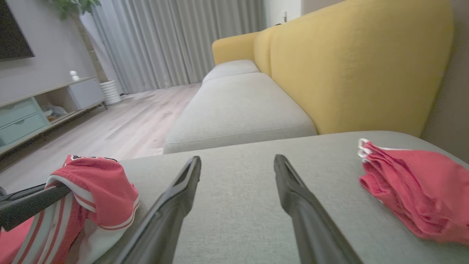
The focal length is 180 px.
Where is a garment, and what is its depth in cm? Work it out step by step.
Position in the image: (96, 209)
Edge pixels: (51, 205), (119, 237)
Apparent span = √((119 - 51)² + (237 - 205)²) = 75 px
Real span ≈ 8.9 cm
Distance from the camera = focal length × real span / apparent span = 180 × 8.9 / 75 = 21.4 cm
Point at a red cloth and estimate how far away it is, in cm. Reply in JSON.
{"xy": [414, 179], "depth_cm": 21.2}
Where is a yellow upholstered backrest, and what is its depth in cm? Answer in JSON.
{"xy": [360, 54], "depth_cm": 44.9}
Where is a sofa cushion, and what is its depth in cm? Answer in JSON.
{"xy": [242, 111], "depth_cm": 70.5}
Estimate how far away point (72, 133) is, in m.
2.029
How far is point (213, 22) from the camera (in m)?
3.174
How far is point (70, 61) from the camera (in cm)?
254.4
